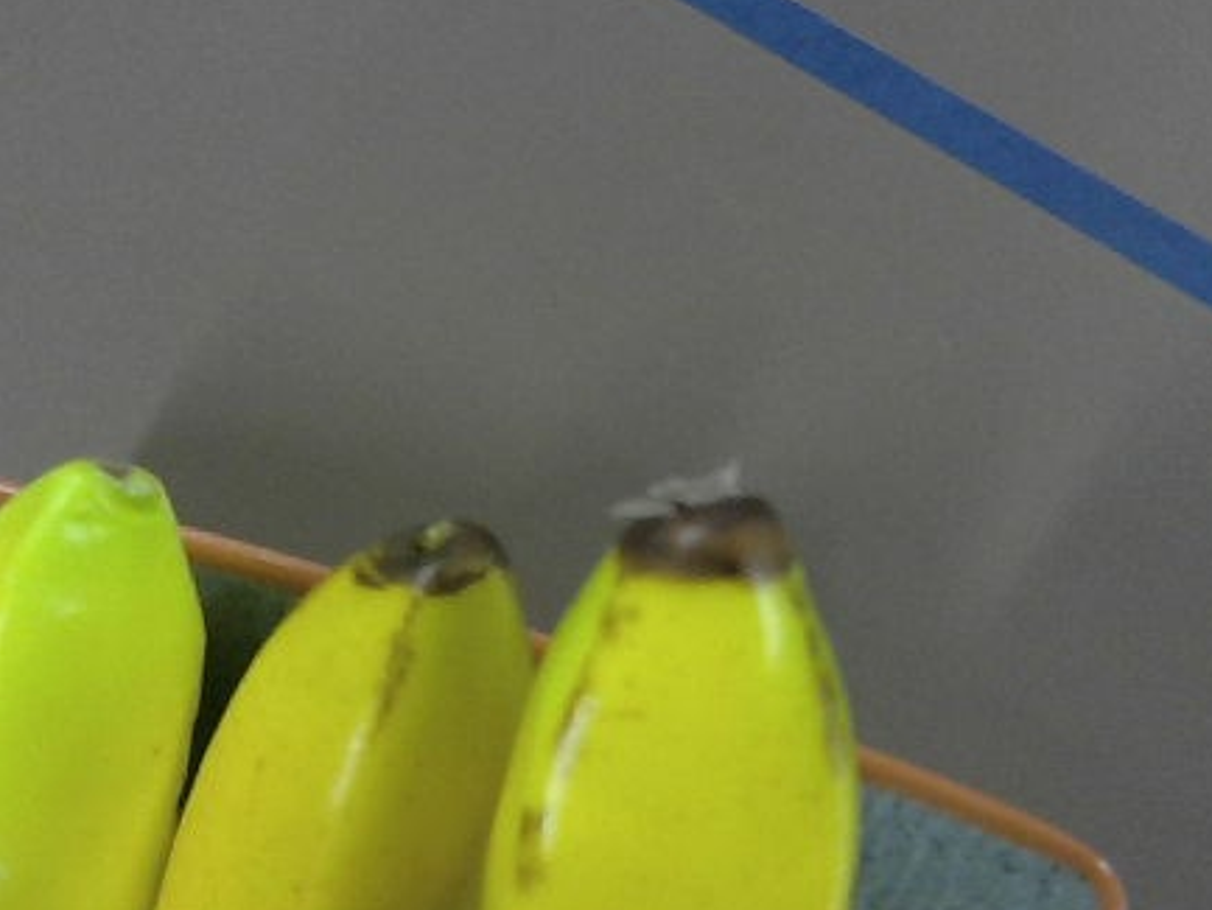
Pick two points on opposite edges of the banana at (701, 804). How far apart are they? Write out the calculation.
True size ≈ 3.0 cm
Edges: (505, 792), (857, 815)
Apparent size = √((857 - 505)² + (815 - 792)²) = 353 px
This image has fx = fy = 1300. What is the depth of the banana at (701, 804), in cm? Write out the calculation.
Distance = focal length × true size / apparent size = 1300 × 3.0 / 353 = 11.0 cm
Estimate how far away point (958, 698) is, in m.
0.228
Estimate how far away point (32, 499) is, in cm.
15.0
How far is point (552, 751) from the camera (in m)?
0.110
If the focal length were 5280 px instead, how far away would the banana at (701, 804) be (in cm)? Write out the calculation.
Distance = focal length × true size / apparent size = 5280 × 3.0 / 353 = 44.9 cm
